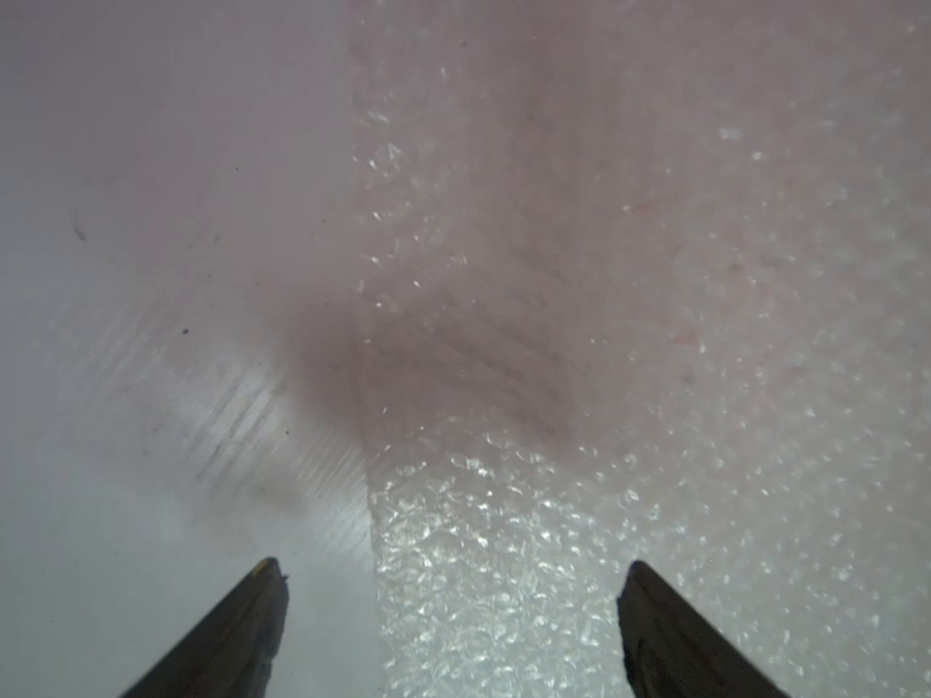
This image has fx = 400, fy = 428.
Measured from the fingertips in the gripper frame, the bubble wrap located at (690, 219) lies 0.06 metres to the right, 0.07 metres up and 0.05 metres forward.
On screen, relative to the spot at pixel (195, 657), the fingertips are higher.
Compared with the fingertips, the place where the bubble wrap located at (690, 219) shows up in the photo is higher.
